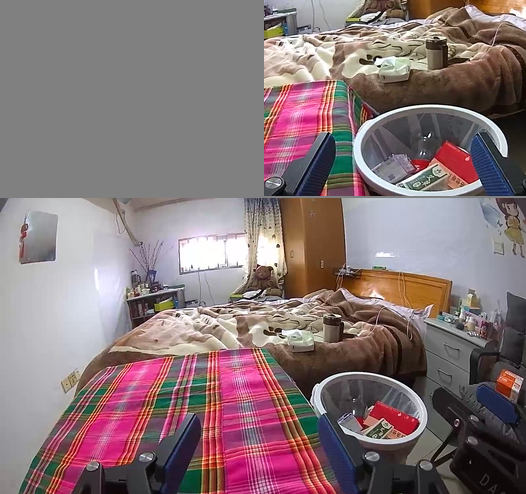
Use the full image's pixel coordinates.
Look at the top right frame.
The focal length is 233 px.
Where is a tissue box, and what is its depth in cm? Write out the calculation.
Pixel: (392, 70)
Endpoints: (377, 71), (411, 68)
Span in pixels = √((411 - 377)² + (71 - 68)²) = 34 px
Actual span ≈ 11.4 cm
Depth = focal length × actual span / span in pixels = 233 × 11.4 / 34 = 78.1 cm
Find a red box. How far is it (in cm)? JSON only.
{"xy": [458, 159], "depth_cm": 33.5}
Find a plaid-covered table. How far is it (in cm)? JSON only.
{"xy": [266, 122], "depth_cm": 42.5}
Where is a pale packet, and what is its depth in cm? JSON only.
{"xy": [392, 165], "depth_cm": 32.3}
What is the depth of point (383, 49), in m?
1.037
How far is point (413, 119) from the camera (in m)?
0.454
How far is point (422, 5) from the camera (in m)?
2.378
